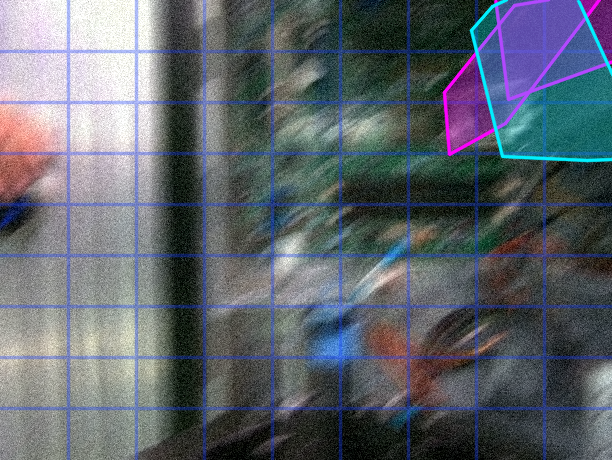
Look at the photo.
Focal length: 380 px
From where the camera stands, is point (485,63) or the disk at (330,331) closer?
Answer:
the disk at (330,331)
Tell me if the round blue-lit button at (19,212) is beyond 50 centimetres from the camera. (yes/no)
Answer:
no
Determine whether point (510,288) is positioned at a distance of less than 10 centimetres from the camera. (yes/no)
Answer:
no
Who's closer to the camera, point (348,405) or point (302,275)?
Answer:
point (348,405)
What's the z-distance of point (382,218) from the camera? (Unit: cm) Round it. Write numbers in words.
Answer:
thirty-four centimetres
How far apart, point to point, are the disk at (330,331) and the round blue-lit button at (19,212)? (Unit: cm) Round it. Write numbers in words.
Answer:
thirty-two centimetres
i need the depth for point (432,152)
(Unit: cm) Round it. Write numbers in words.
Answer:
thirty-four centimetres
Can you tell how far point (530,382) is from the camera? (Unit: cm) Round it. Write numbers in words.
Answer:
twenty-nine centimetres
